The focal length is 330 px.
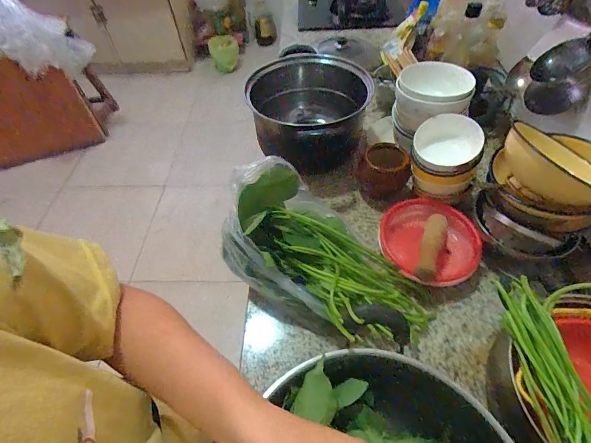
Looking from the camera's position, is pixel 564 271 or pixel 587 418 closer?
pixel 587 418

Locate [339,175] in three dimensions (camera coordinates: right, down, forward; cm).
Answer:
(10.7, -11.1, 79.3)

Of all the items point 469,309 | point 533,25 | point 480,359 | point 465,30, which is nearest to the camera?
point 480,359

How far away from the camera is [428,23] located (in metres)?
0.966

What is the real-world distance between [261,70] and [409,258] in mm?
560

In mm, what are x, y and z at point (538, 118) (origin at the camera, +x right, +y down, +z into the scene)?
(456, -194, 614)

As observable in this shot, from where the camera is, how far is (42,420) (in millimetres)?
193

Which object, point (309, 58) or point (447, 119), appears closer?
point (447, 119)

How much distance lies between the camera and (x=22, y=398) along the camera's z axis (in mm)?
189

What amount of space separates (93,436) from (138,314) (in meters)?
0.105

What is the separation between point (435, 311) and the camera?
0.577 m

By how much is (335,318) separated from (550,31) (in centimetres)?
68.5

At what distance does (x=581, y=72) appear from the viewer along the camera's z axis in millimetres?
559

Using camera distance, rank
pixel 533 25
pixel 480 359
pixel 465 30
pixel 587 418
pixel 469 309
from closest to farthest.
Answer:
pixel 587 418, pixel 480 359, pixel 469 309, pixel 533 25, pixel 465 30

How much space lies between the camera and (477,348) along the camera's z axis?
1.750 feet

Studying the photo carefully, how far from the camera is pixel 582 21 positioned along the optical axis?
58.2 centimetres

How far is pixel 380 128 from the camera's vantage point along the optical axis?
2.781 ft

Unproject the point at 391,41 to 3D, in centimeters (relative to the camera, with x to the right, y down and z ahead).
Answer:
(30.7, -57.7, 104.9)

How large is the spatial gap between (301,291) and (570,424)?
1.149 feet

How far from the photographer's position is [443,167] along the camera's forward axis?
24.35 inches

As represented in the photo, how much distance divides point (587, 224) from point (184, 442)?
0.637 metres

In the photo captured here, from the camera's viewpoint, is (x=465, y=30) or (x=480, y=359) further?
(x=465, y=30)

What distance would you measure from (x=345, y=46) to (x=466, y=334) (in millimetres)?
914
